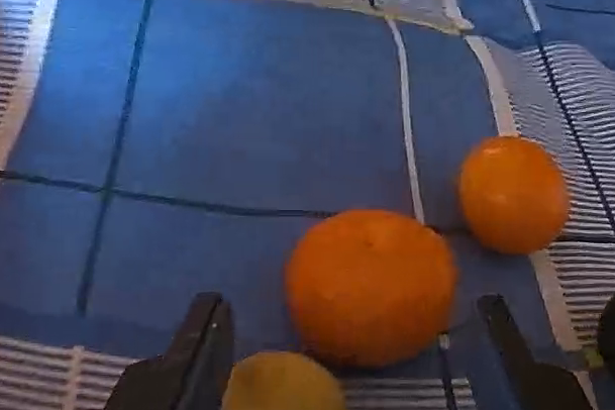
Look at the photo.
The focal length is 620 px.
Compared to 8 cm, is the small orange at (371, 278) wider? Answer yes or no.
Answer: no
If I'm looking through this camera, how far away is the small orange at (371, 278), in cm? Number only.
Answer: 14.0
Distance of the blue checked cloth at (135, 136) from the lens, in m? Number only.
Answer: 0.190
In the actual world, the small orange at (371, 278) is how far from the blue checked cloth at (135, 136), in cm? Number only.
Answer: 9.4
